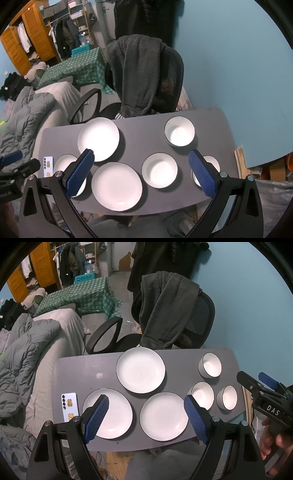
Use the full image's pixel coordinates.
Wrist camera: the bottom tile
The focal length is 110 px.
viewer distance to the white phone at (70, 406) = 31.9 cm
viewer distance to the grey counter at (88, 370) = 38.5 cm
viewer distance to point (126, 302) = 146.3 cm
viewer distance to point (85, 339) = 115.9 cm
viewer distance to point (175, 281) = 38.4 cm
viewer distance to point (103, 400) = 9.9 cm
